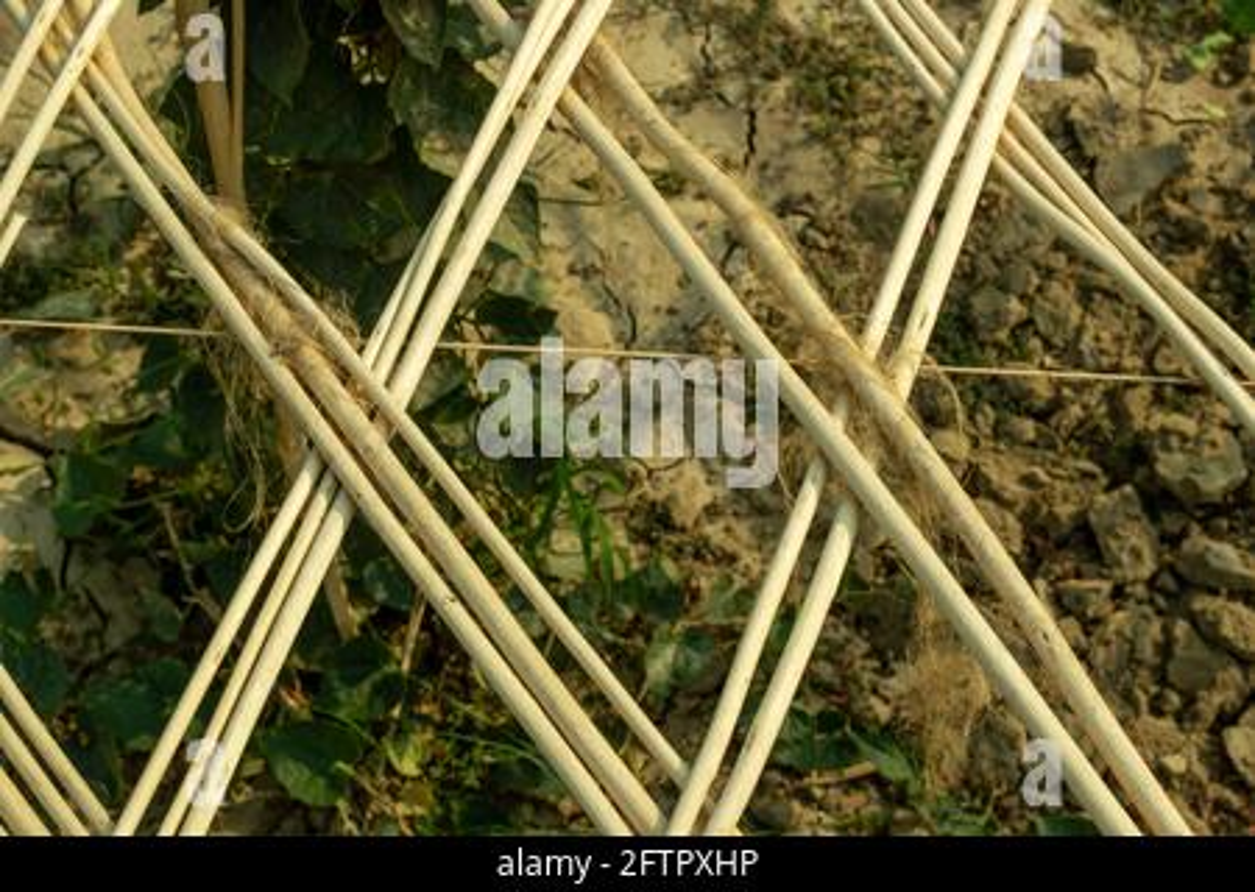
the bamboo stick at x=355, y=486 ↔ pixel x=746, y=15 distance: 1.3 m
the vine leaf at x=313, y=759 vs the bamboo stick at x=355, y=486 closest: the bamboo stick
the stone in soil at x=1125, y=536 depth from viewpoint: 2.5 m
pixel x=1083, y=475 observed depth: 2.6 m
